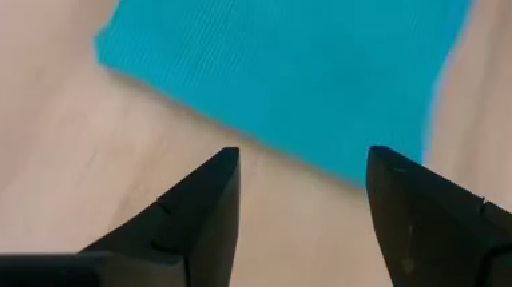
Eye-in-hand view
Query: Hand frame: the blue towel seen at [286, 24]'s up/down offset from the tool axis? Measure in meters.
Result: 0.018 m up.
Query: How far into the scene is the blue towel, counting from the camera?
[1] 0.139 m
[2] 0.296 m
[3] 0.203 m
[4] 0.432 m
Result: 3
